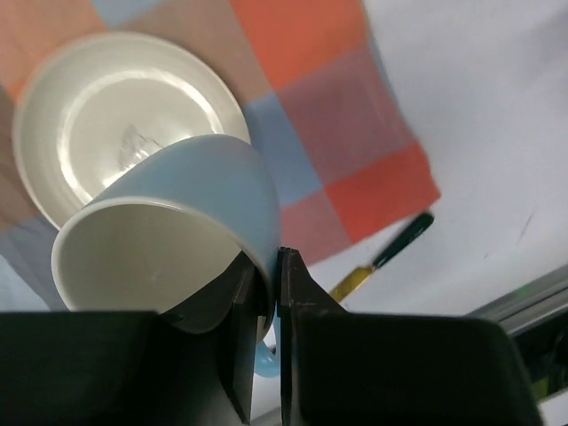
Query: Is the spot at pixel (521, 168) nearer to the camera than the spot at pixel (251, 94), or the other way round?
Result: The spot at pixel (251, 94).
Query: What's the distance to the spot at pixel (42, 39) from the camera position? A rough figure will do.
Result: Roughly 286 millimeters.
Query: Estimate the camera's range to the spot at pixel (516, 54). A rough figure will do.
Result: Roughly 336 millimeters.
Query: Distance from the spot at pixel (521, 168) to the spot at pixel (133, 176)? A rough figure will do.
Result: Roughly 394 millimeters.
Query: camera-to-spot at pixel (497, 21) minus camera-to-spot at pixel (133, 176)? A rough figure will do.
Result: Roughly 198 millimeters.
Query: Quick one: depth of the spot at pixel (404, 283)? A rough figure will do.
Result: Roughly 393 millimeters.
